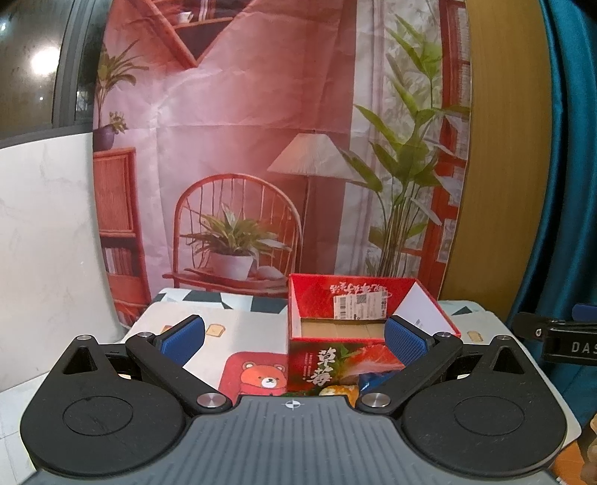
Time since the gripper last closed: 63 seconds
Query: Does the camera see the open red strawberry-print cardboard box at <336, 362> at a greater distance than the surface at <206, 84>? Write 1 for yes and 0 for no.
Result: 0
Query: How far is the surface at <462, 205> from where the picture was taken? Tell me briefly.
Result: The camera is 0.768 m from the surface at <462, 205>.
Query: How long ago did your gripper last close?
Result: 63 seconds ago
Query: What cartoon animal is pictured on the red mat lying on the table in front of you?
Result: A bear
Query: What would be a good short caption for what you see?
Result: Gripper facing an open red box on a table
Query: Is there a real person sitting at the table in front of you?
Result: No, nobody is sitting at the table.
